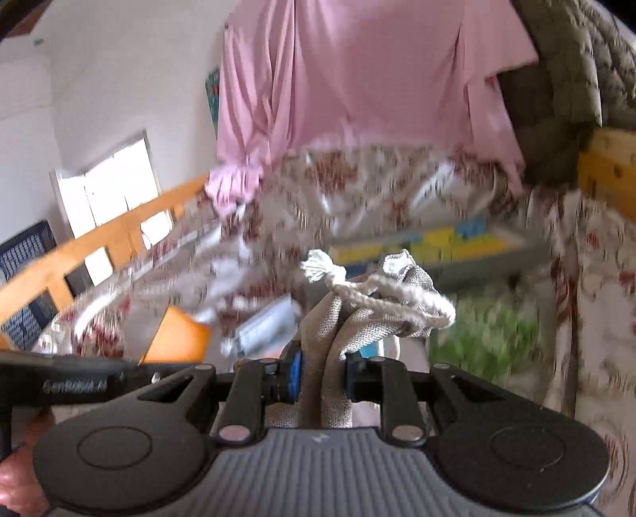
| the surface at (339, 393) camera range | 4.3 in. |
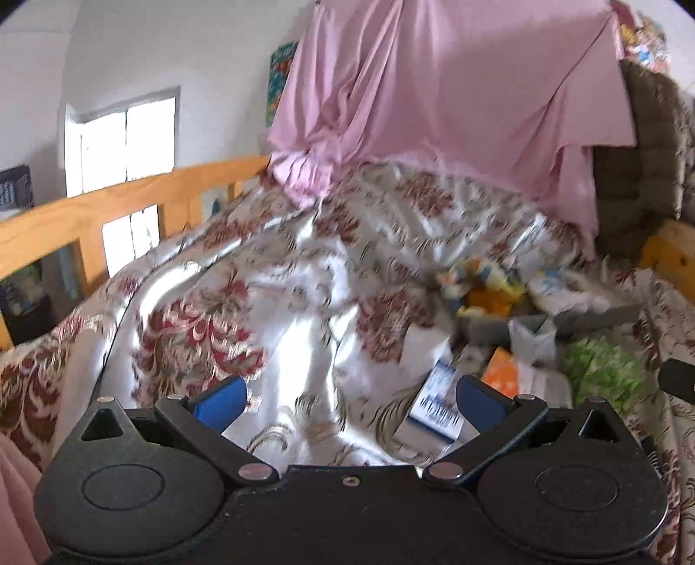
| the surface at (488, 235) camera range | 27.4 in. |
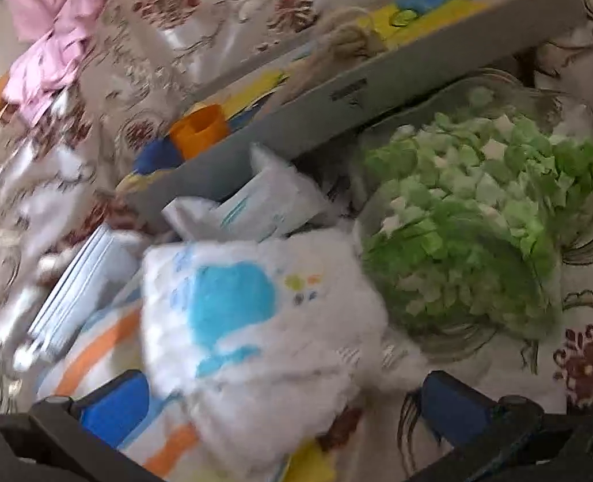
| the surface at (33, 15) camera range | 34.2 in. |
